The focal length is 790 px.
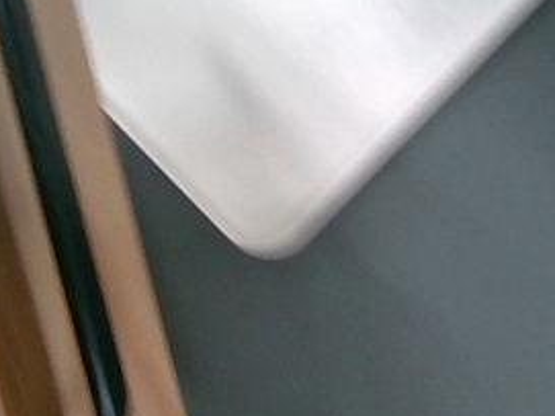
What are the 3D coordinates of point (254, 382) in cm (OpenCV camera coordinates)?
(-1.4, 11.6, 53.0)

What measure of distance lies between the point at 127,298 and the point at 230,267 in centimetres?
19.4

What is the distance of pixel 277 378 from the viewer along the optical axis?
52.4cm

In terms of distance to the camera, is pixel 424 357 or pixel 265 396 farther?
pixel 265 396

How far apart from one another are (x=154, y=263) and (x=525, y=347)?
0.811ft

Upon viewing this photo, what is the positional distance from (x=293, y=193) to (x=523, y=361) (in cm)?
17.7

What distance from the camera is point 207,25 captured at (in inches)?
19.75

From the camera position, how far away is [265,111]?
0.498m

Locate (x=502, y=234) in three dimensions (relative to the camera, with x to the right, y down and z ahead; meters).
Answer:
(0.137, 0.016, 0.466)

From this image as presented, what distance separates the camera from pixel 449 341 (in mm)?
485

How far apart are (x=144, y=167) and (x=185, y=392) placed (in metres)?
0.155

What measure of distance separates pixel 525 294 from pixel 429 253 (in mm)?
64

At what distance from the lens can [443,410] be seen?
493mm

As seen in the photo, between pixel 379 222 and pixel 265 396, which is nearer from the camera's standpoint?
pixel 379 222

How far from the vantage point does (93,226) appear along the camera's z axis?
1.039 feet

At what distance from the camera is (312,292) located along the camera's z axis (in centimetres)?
50.8

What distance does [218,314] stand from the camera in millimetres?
531

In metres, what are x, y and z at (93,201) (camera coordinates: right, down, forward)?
(-0.071, -0.002, 0.322)

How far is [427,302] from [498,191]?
0.083 m

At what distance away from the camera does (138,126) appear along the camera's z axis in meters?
0.525
